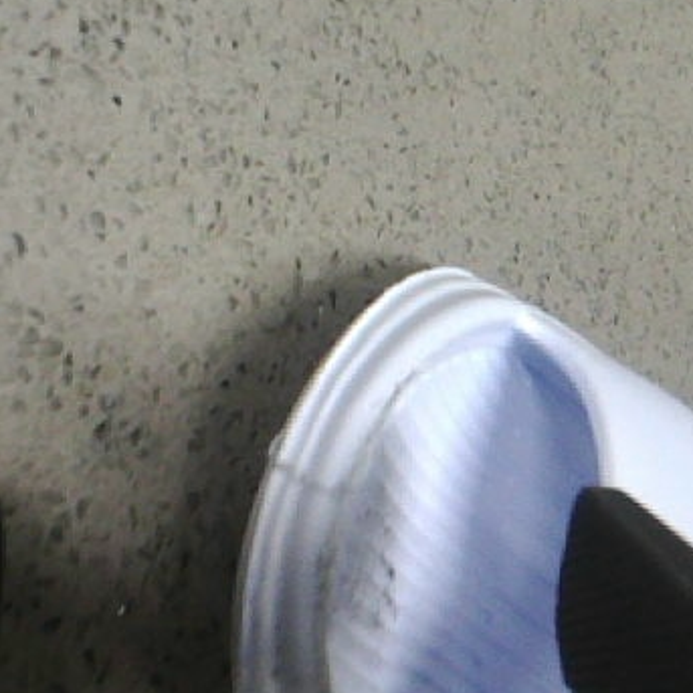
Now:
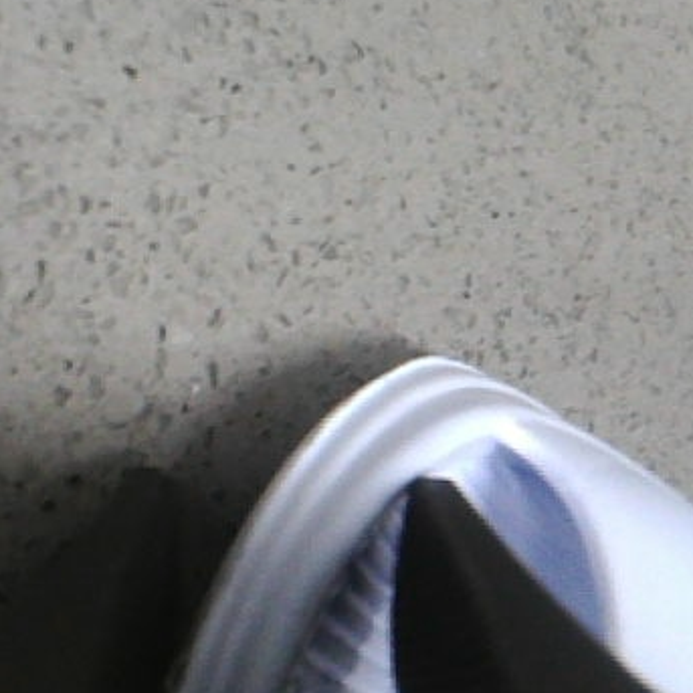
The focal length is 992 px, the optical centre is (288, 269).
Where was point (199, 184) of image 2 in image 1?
[322, 153]
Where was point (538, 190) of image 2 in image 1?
[569, 180]
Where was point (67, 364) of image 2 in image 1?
[236, 280]
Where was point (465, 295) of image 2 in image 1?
[515, 259]
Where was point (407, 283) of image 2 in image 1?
[471, 245]
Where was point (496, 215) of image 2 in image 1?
[537, 197]
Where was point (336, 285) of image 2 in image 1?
[419, 241]
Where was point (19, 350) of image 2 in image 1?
[204, 265]
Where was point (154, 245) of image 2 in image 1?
[292, 197]
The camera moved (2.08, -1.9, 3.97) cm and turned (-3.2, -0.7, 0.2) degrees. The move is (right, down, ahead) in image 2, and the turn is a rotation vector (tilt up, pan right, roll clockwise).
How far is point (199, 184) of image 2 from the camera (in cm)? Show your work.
Same point in image 1: (322, 153)
Lens distortion: small
Without the rotation = (322, 153) rotated by (3.2, 0.7, -0.2) degrees = (334, 96)
Disparity in x = 334 - 199 = 135 px
Pixels from centre = 334 - 288 = 46 px
Depth = (focal length * move right - pixels from centre * move ahead) / disparity = (992 * 2.08 - 46 * 3.97) / 135 = (2063.36 - 182.62) / 135 = 1880.74 / 135 = 13.9 cm
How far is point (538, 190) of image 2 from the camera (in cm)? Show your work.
Same point in image 1: (569, 180)
Lens distortion: small
Without the rotation = (569, 180) rotated by (3.2, 0.7, -0.2) degrees = (584, 122)
Disparity in y = 122 - 190 = -68 px
Pixels from centre = 122 - 269 = -147 px
Depth = (focal length * move down - pixels from centre * move ahead) / disparity = (992 * (-1.9) - (-147) * 3.97) / (-68) = (-1884.8 - (-583.59)) / (-68) = -1301.21 / (-68) = 19.1 cm
